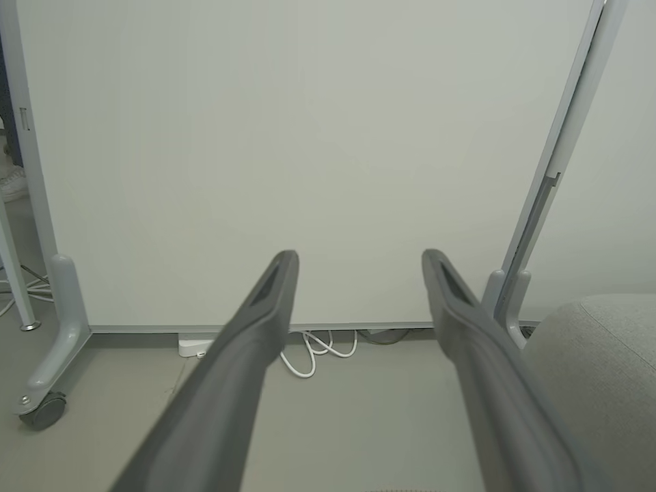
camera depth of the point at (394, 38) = 56.3 cm.
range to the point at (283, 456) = 61.5 cm.
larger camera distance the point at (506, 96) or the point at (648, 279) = The point at (648, 279).
